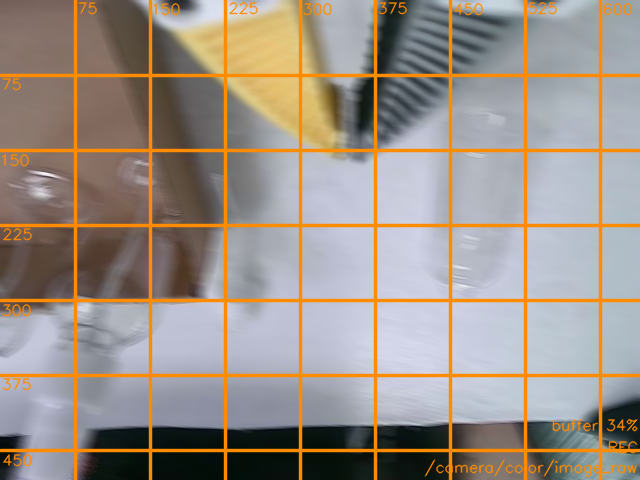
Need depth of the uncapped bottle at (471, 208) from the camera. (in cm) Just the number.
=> 26.1
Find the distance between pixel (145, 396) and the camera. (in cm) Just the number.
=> 38.6
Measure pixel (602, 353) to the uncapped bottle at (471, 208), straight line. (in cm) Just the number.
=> 21.2
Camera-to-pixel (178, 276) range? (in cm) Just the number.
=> 23.1
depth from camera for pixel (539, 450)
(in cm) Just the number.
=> 97.8
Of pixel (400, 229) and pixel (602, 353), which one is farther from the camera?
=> pixel (602, 353)
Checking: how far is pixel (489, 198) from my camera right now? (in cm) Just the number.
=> 25.7
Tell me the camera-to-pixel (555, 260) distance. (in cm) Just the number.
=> 29.3
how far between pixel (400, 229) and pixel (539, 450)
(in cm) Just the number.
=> 94.8
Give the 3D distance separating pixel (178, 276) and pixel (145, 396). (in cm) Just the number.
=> 20.8
